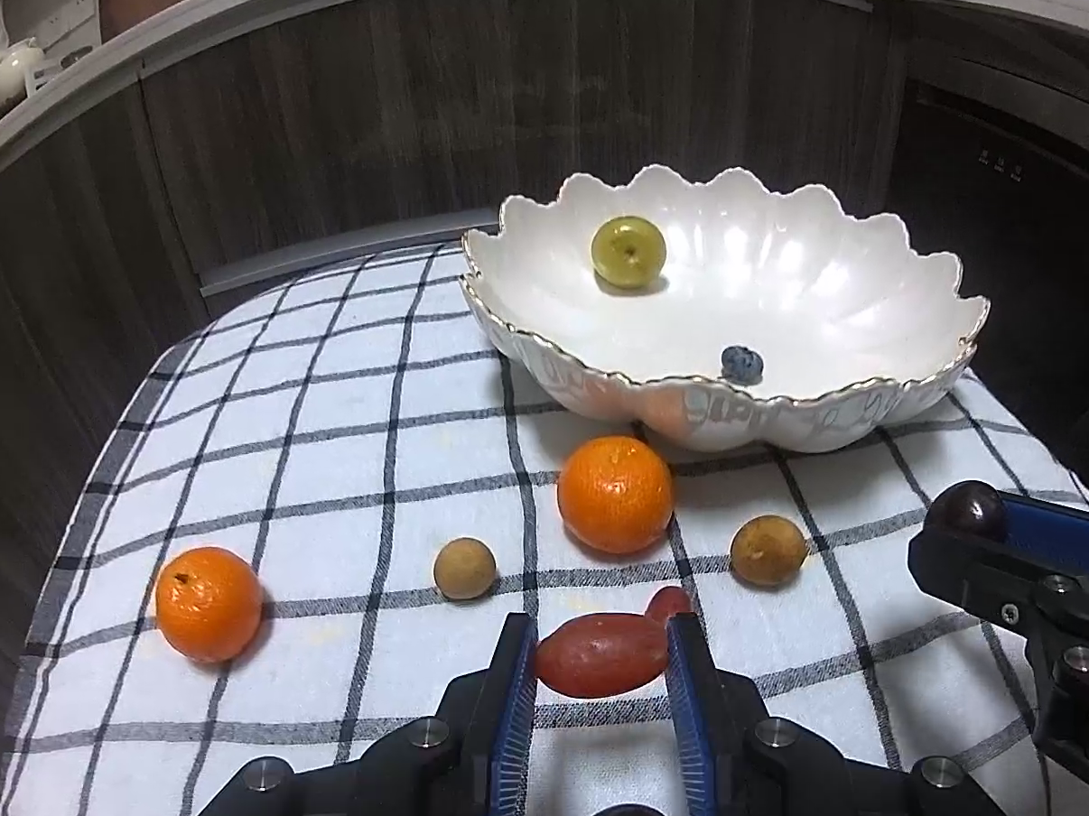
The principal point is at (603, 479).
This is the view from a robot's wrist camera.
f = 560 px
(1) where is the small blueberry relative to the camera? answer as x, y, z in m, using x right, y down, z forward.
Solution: (0.070, -0.065, 0.267)
